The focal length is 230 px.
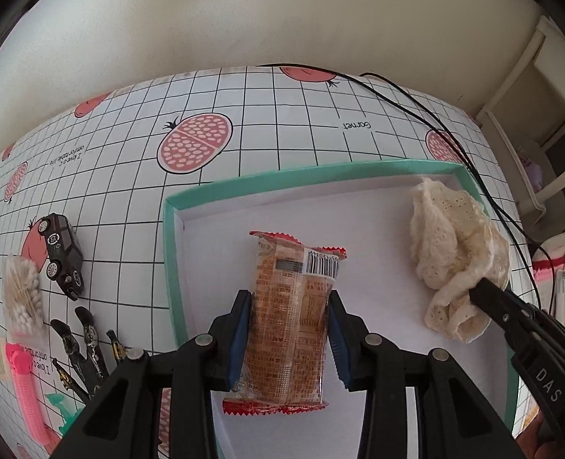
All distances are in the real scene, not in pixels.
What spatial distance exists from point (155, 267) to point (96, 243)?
0.205 ft

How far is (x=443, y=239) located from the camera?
0.367 ft

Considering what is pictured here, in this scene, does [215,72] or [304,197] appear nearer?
[304,197]

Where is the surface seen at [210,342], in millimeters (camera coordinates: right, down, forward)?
(-27, 41, 74)

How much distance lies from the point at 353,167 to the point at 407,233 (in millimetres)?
63

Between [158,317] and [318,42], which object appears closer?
[158,317]

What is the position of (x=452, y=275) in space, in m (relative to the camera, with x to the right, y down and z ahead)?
(0.106, 0.028, 0.113)

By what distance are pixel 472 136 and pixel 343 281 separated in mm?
289

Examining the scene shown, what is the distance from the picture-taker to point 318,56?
0.860ft

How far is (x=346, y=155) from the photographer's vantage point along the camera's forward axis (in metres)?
0.178

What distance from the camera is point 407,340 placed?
4.85 inches

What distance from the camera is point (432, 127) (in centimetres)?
20.1

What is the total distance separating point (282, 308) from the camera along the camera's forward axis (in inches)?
4.08

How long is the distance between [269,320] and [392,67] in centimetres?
38.1

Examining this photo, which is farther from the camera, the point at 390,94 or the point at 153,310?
the point at 390,94

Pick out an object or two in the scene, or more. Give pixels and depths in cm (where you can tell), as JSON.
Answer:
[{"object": "black toy car", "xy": [62, 255]}, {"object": "white shelf", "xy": [530, 129]}, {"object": "cream lace cloth", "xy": [452, 250]}, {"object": "black cable", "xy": [417, 104]}, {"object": "snack packet", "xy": [292, 310], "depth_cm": 10.4}, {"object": "pink comb", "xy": [24, 393]}]

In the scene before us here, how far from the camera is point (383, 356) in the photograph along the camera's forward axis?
0.065m

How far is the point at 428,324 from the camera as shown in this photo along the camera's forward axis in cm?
12.6
